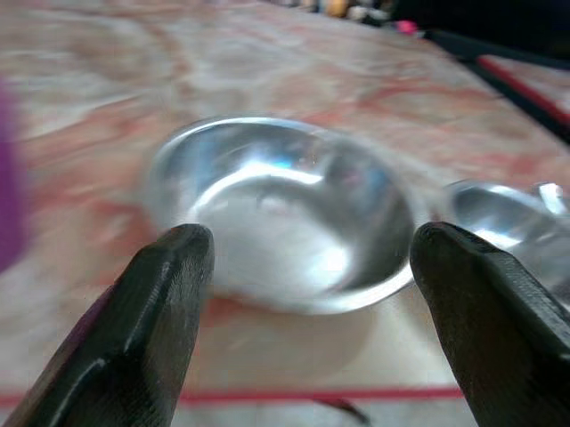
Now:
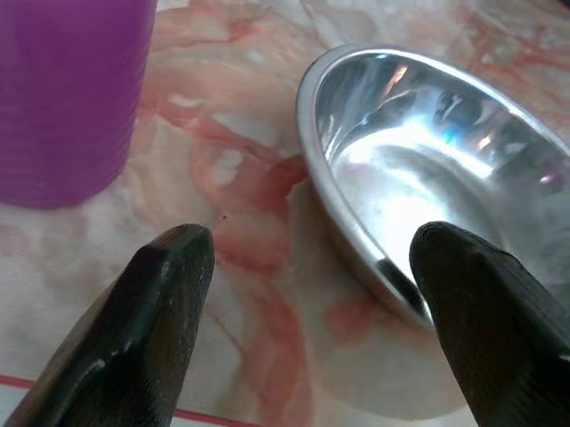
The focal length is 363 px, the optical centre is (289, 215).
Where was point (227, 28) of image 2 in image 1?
[117, 128]
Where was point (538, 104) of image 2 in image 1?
[394, 124]
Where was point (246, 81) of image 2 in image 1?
[130, 164]
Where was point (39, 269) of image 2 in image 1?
out of view
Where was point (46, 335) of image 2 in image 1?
out of view
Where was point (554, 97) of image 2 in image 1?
[410, 116]
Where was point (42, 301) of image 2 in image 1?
out of view
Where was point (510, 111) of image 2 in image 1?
[327, 139]
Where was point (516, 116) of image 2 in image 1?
[331, 141]
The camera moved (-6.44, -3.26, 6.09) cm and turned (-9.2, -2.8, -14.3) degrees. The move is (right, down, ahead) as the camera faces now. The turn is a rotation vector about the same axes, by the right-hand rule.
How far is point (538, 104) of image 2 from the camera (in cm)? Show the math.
In image 1: (394, 124)
Lens distortion: small
Without the rotation = (394, 124) rotated by (9.2, 2.8, 14.3) degrees = (447, 91)
Disparity in x = 447 − 538 = -91 px
Pixels from centre = 447 − 289 = 158 px
Depth = (focal length × move right − pixels from centre × move ahead) ÷ disparity = (363 × (-6.44) − 158 × 6.09) ÷ (-91) = (-2337.72 − 962.22) ÷ (-91) = -3299.94 ÷ (-91) = 36.3 cm
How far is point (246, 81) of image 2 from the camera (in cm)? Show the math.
In image 1: (130, 164)
Lens distortion: small
Without the rotation = (130, 164) rotated by (9.2, 2.8, 14.3) degrees = (169, 68)
Disparity in x = 169 − 246 = -77 px
Pixels from centre = 169 − 289 = -120 px
Depth = (focal length × move right − pixels from centre × move ahead) ÷ disparity = (363 × (-6.44) − (-120) × 6.09) ÷ (-77) = (-2337.72 − (-730.8)) ÷ (-77) = -1606.92 ÷ (-77) = 20.9 cm
